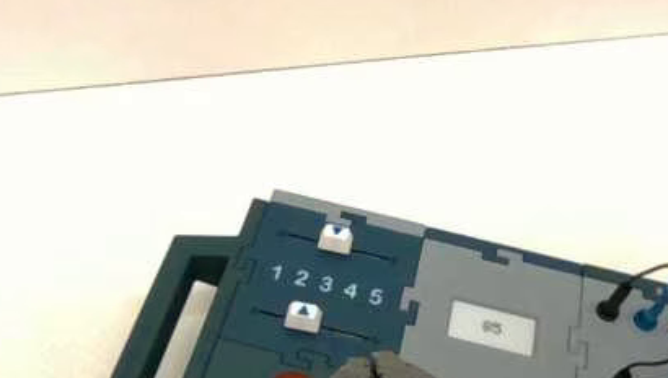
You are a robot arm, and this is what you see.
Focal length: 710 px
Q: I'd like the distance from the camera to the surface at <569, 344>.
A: It's about 399 mm away.
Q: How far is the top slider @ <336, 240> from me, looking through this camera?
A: 425 mm, roughly.
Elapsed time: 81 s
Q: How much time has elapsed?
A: 81 seconds have elapsed.
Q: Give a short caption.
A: Task board with sliders on a white table
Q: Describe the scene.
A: A dark teal and grey board made of interlocking panels sits on a white surface. It has two white sliders with the numbers 1 to 5 between them, a white label, and black and blue plugs at the right. The tips of a gripper show at the bottom edge.
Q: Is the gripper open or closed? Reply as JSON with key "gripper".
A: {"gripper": "closed"}
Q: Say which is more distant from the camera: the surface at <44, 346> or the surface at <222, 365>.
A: the surface at <44, 346>
